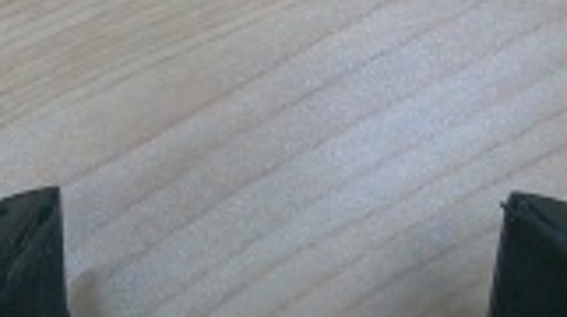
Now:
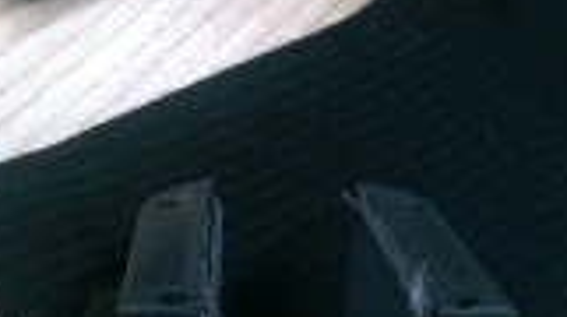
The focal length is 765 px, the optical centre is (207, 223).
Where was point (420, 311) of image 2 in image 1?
on the gripper
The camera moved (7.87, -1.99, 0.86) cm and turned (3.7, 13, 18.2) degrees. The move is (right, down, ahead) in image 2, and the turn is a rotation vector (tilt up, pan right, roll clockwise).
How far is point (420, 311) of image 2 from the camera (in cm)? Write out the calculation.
In image 1: it moves with the camera, so can't triangulate
Depth by eye ≈ 7.3 cm
